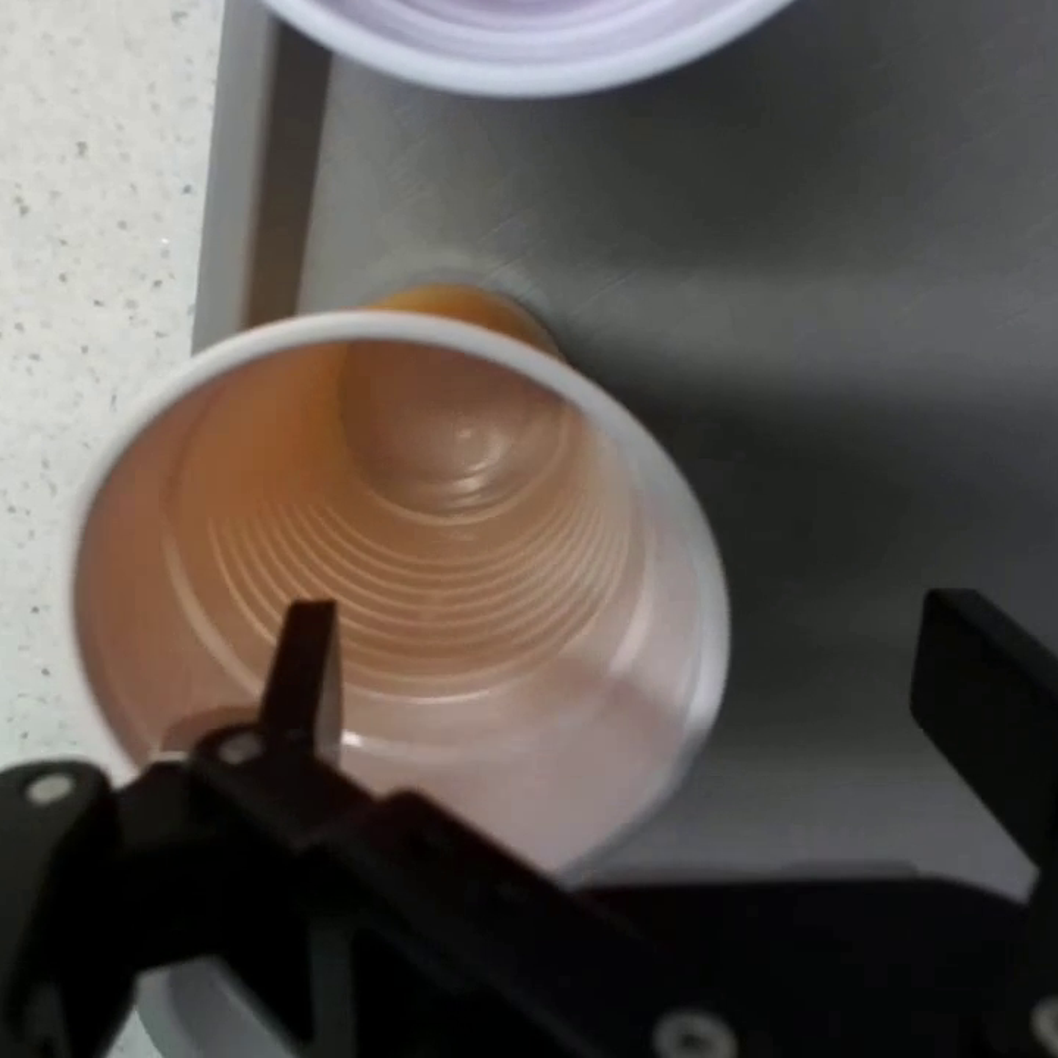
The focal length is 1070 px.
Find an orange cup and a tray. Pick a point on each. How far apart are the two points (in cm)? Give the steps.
Orange cup: pixel (460, 588), depth ≈ 22.8 cm
Tray: pixel (1020, 293), depth ≈ 23.6 cm
Offset in the image plane ≈ 13.9 cm
Depth offset = 23.6 − 22.8 = 0.8 cm
Straight-line distance = √(offset in the image plane² + depth offset²) = √(13.9² + 0.8²) = 13.9 cm
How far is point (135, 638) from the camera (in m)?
0.170
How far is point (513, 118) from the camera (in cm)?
23.1
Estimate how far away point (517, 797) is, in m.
0.174
